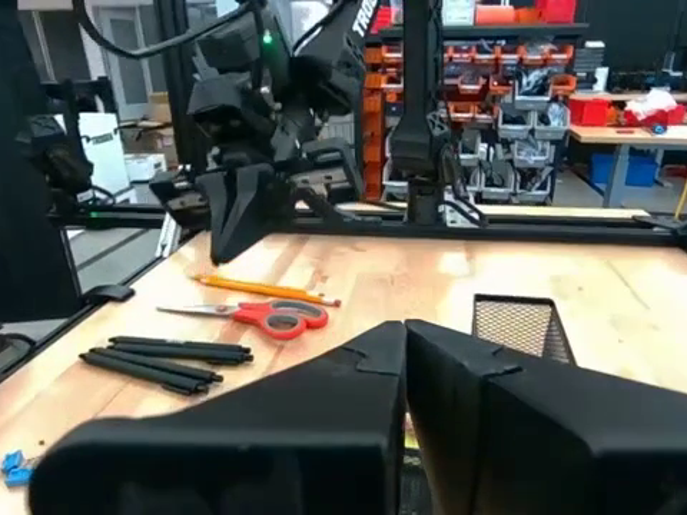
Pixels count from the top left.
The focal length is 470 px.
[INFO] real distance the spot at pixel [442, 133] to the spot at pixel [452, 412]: 62 cm
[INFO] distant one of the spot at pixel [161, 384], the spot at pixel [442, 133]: the spot at pixel [442, 133]
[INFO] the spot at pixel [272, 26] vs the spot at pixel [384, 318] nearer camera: the spot at pixel [272, 26]
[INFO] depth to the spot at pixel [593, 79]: 330 cm
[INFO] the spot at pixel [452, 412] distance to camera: 8 cm
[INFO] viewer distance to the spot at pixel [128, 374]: 41 cm
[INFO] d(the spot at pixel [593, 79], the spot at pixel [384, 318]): 359 cm
